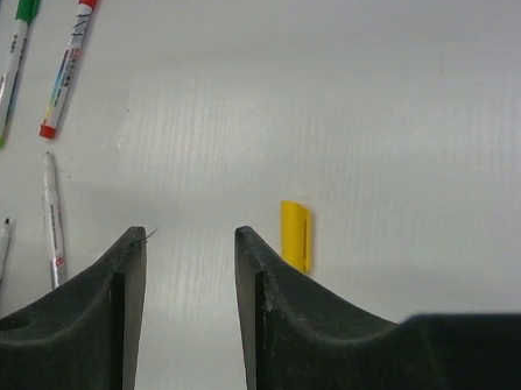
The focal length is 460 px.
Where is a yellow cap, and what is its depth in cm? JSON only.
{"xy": [295, 215], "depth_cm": 22.9}
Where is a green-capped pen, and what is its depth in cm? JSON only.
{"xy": [28, 4], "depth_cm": 35.3}
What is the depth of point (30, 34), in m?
0.35
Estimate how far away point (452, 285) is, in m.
0.20
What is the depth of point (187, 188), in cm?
26.8
